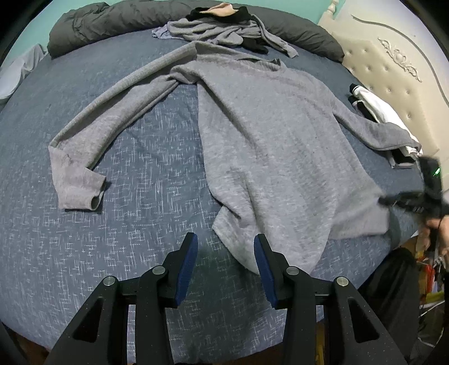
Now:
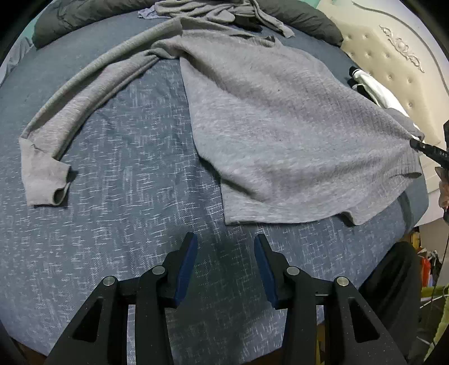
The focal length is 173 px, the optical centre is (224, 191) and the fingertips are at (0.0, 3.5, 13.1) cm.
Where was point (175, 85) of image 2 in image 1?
[195, 111]
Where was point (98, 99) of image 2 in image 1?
[128, 119]
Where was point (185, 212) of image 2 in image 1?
[209, 220]
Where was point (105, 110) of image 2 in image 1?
[134, 130]
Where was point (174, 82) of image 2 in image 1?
[194, 107]
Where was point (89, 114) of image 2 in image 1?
[119, 132]
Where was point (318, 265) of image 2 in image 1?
[317, 265]
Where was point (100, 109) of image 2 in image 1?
[129, 128]
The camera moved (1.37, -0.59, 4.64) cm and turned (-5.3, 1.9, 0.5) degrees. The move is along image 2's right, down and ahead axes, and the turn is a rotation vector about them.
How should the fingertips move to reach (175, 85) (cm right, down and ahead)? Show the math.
In image 1: (195, 111)
Lens distortion: too large to triangulate
Estimated depth: about 23.9 cm
Right of the camera: about -8.1 cm
Down from the camera: about -17.4 cm
Offset = (right, down, depth) - fingertips = (-8.1, -17.4, 23.9) - (0.0, 3.5, 13.1) = (-8.1, -20.9, 10.8) cm
Between the fingers? no
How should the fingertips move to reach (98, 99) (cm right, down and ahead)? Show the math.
In image 1: (128, 119)
Lens distortion: too large to triangulate
Estimated depth: about 17.9 cm
Right of the camera: about -18.7 cm
Down from the camera: about -13.6 cm
Offset = (right, down, depth) - fingertips = (-18.7, -13.6, 17.9) - (0.0, 3.5, 13.1) = (-18.7, -17.1, 4.8) cm
Between the fingers? no
